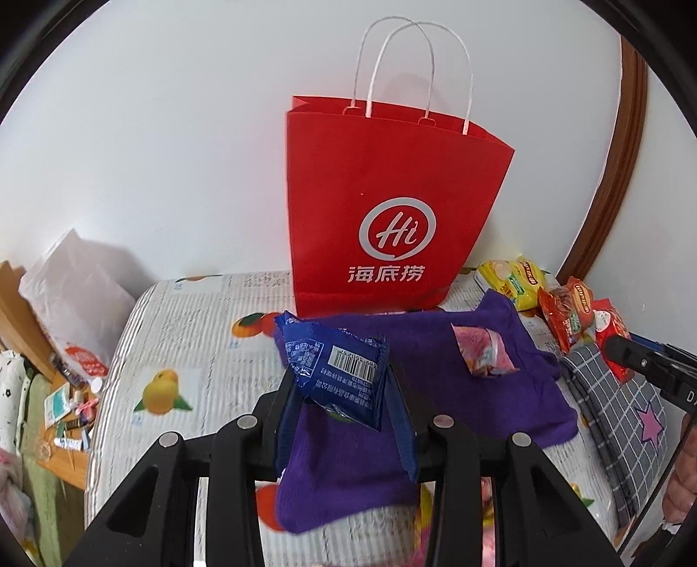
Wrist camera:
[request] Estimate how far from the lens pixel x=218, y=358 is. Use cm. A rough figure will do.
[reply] Approximately 31 centimeters.
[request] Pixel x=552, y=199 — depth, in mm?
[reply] Approximately 400 millimeters.
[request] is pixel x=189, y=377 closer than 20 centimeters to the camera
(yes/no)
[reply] No.
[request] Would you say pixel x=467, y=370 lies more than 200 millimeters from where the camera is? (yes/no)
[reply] Yes.
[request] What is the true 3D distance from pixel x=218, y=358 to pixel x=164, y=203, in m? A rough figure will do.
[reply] Approximately 0.25 meters.
